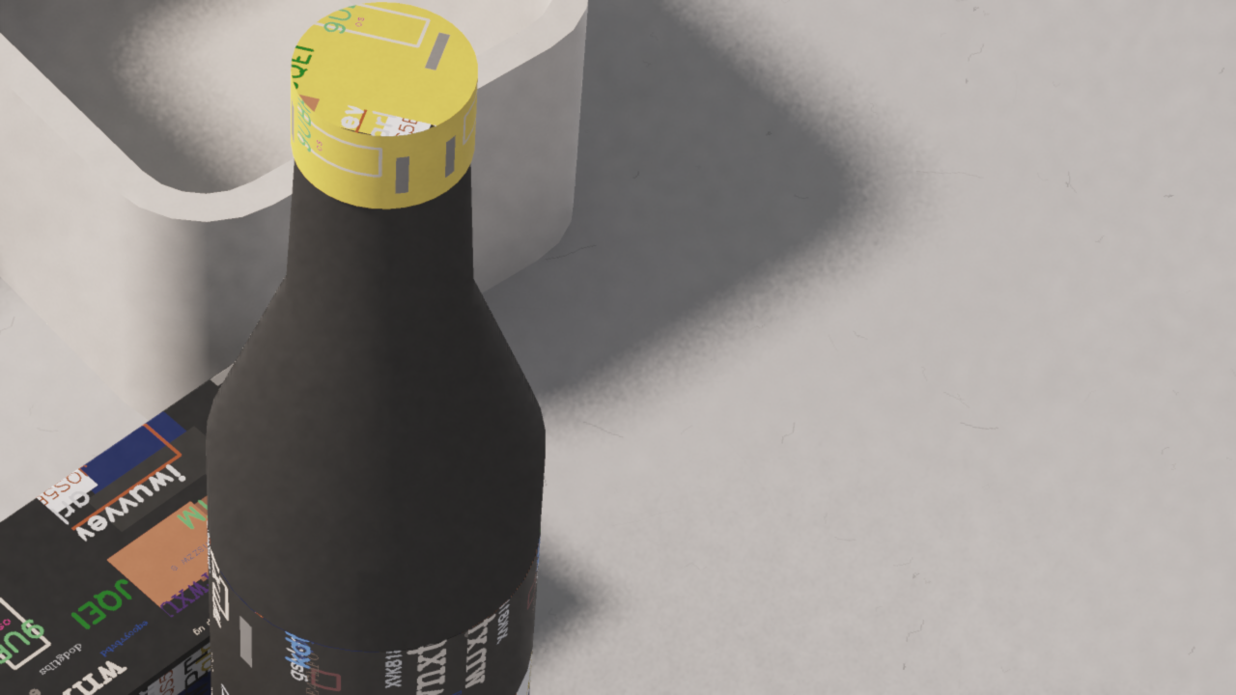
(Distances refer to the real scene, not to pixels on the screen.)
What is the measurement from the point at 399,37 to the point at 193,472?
0.673ft

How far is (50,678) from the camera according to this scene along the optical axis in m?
0.841

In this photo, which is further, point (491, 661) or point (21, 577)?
point (21, 577)

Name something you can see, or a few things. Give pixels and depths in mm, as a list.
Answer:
- bottle (376, 401): 723 mm

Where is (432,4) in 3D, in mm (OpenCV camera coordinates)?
(-43, -79, 989)

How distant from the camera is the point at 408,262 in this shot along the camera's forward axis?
2.306 ft

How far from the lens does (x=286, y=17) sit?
39.97 inches

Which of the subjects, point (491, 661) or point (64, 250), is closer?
point (491, 661)

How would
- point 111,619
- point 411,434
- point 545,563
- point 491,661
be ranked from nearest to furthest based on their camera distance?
point 411,434, point 491,661, point 111,619, point 545,563

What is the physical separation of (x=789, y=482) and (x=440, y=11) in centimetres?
14.1

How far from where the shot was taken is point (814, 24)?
40.47 inches

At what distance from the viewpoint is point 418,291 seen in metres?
0.709

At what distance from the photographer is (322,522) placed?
736 millimetres

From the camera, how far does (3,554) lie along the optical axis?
86.1 cm

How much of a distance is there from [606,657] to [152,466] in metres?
0.104

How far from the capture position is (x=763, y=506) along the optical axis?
93.1 cm

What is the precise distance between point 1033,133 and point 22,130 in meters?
0.244

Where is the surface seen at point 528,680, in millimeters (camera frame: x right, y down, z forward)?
(-17, 62, 805)
